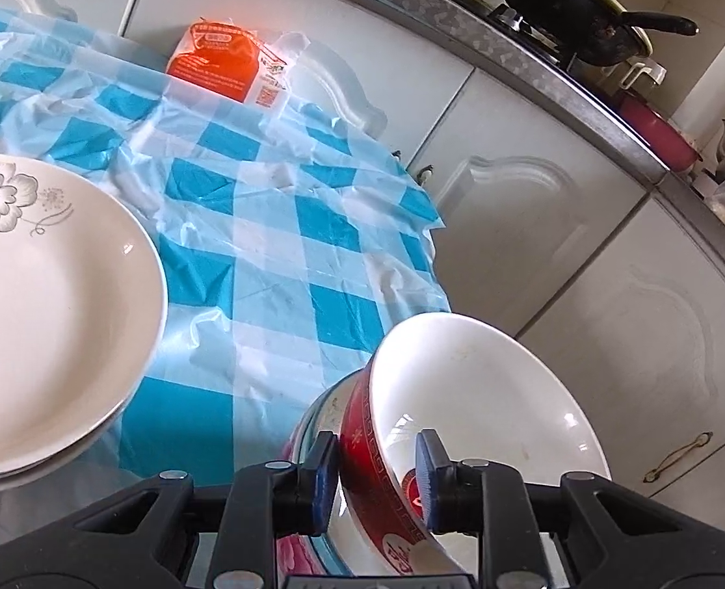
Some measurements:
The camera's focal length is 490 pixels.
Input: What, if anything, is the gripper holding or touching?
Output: The side of a bowl with a red exterior and a white interior is between the gripper's fingers, although it is unclear whether they are touching it.
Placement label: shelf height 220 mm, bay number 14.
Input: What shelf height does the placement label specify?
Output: The placement label specifies a shelf height of 220 mm.
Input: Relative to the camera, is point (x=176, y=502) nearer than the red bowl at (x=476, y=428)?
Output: Yes.
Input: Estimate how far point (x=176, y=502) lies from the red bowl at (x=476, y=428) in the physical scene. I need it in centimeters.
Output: 14.0 cm.
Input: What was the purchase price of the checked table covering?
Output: The price of the table covering cannot be determined from the photo.
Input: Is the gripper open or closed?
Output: It is open.
